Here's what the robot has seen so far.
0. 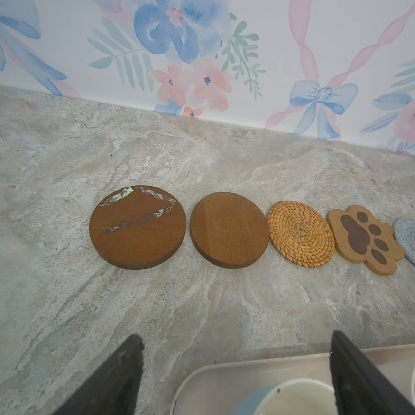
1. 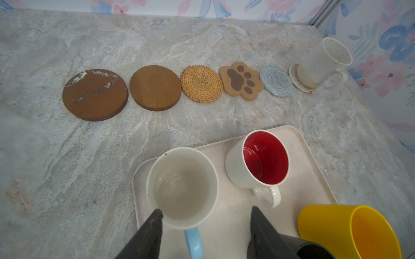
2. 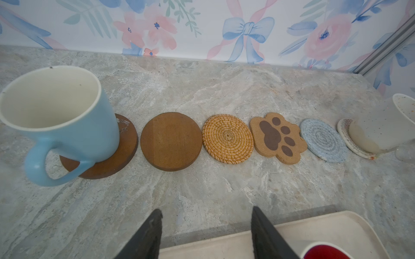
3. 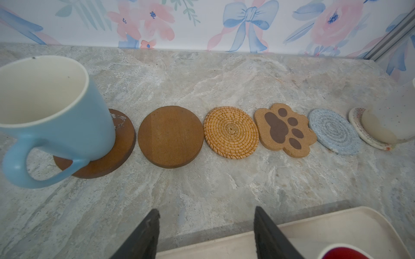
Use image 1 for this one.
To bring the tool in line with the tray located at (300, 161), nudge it right.
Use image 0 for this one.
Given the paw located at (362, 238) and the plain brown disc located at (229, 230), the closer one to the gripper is the plain brown disc.
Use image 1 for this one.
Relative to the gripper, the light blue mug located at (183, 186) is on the left.
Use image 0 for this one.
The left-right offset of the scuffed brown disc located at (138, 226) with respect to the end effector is 10.9 cm left.
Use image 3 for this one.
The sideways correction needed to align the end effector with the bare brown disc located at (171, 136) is 5.2 cm left.
